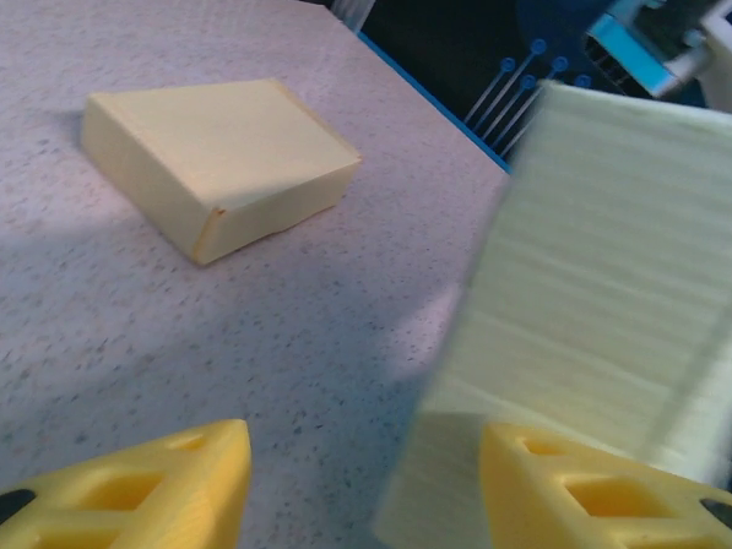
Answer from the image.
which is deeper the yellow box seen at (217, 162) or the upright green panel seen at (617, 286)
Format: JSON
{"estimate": "yellow box"}
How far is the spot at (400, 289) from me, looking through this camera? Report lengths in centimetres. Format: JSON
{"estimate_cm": 34.8}
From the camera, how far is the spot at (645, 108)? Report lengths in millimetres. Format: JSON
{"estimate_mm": 76}
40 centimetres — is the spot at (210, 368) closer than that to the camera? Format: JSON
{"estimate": true}
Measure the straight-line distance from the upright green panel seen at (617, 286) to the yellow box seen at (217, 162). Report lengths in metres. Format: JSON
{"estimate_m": 0.236}
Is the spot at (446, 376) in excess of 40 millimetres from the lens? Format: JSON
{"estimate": true}
